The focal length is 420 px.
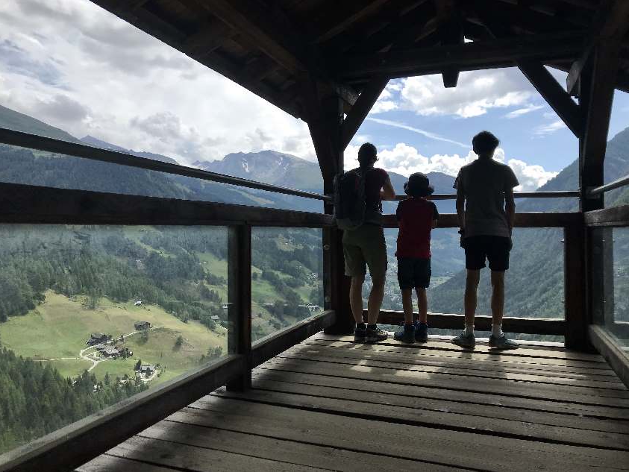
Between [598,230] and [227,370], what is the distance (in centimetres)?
276

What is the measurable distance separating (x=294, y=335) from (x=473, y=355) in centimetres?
132

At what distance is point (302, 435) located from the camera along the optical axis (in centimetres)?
178

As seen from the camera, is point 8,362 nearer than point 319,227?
Yes

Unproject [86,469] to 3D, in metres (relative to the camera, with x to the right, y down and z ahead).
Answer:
(-0.81, 0.83, 1.51)

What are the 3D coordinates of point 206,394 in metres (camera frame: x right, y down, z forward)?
(-0.53, 0.78, 2.08)

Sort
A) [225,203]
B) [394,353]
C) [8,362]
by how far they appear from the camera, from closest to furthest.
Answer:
[8,362]
[225,203]
[394,353]

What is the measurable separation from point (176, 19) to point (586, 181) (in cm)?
340

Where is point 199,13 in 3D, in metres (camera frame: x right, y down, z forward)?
(-0.81, -1.58, 3.00)

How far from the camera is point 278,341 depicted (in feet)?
9.13

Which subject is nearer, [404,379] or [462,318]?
[404,379]

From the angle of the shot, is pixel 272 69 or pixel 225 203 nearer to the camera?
pixel 225 203

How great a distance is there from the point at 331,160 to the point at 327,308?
4.50 feet

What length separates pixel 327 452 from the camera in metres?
1.64

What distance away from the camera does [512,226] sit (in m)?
3.16

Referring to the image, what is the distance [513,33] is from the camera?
410 centimetres

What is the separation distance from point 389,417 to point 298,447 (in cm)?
51

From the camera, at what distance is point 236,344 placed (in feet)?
7.65

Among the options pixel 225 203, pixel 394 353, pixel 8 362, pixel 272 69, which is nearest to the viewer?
pixel 8 362

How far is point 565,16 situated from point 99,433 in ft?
14.0

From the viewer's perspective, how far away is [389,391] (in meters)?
2.33

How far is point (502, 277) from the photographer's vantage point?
3.12m

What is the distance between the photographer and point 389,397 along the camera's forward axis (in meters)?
2.25
